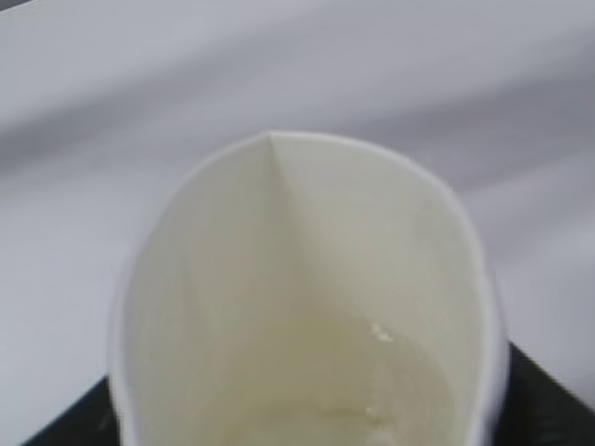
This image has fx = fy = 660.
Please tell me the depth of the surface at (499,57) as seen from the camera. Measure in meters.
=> The range from the camera to the surface at (499,57) is 0.385 meters.
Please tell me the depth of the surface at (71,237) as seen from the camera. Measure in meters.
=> The range from the camera to the surface at (71,237) is 0.367 meters.
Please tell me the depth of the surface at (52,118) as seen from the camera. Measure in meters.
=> The range from the camera to the surface at (52,118) is 0.476 meters.
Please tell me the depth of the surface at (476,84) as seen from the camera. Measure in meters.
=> The range from the camera to the surface at (476,84) is 0.371 meters.
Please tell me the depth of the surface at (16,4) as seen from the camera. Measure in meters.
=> The range from the camera to the surface at (16,4) is 0.676 meters.
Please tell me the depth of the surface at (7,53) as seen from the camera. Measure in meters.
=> The range from the camera to the surface at (7,53) is 0.590 meters.
